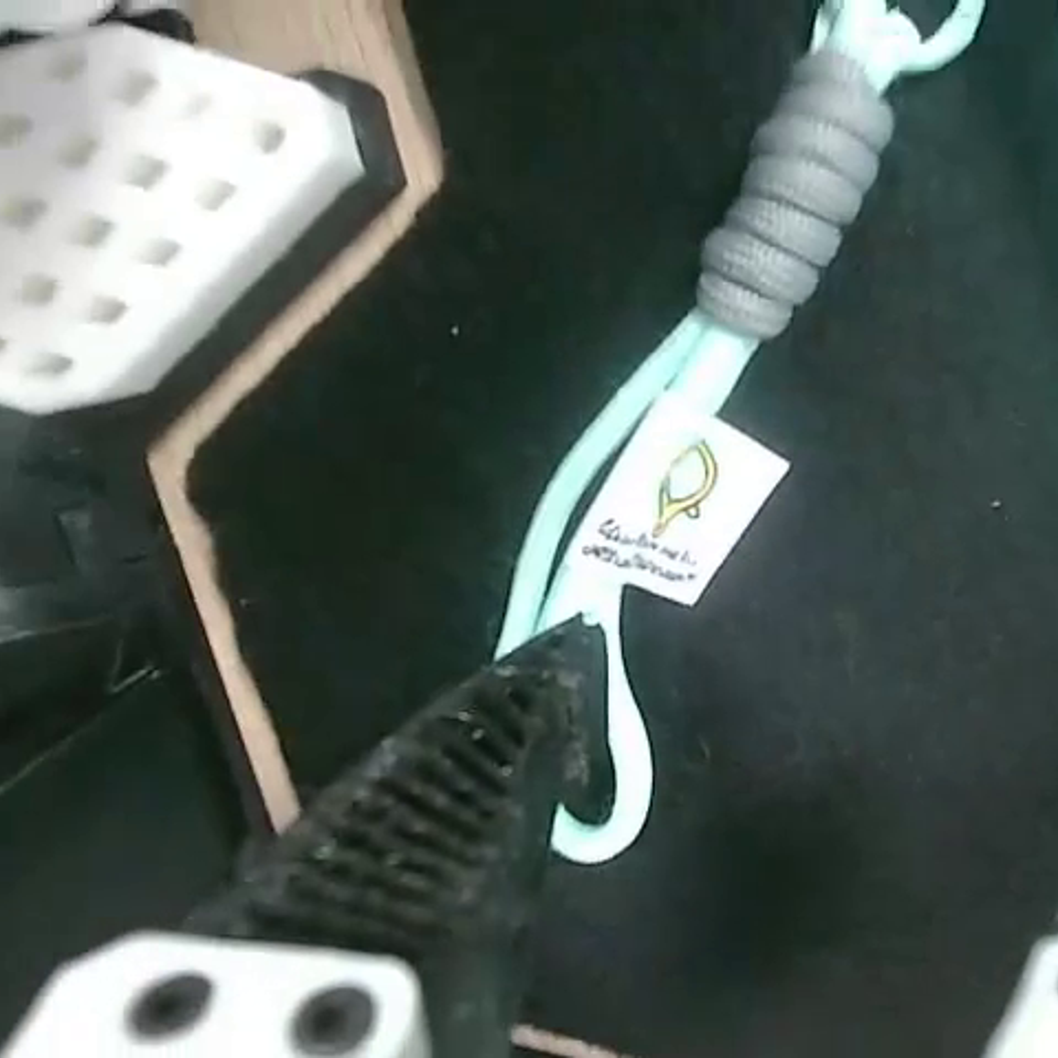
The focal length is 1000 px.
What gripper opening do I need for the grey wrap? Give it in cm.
1.7 cm.
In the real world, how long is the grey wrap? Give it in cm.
3.9 cm.
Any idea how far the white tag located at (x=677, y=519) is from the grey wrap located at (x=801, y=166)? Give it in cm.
5.6 cm.
